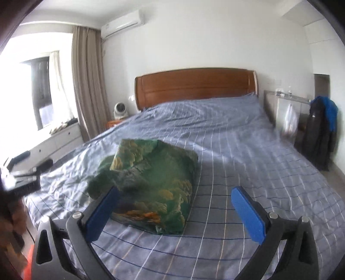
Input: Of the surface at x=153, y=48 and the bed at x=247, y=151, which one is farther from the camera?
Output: The surface at x=153, y=48.
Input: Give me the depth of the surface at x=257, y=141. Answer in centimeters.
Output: 71.2 cm.
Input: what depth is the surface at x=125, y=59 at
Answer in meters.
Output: 1.925 m.
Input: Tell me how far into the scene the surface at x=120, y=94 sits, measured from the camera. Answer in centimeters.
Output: 224.9 cm.
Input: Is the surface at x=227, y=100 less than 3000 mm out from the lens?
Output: Yes.
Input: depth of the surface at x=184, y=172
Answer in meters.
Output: 0.370 m.
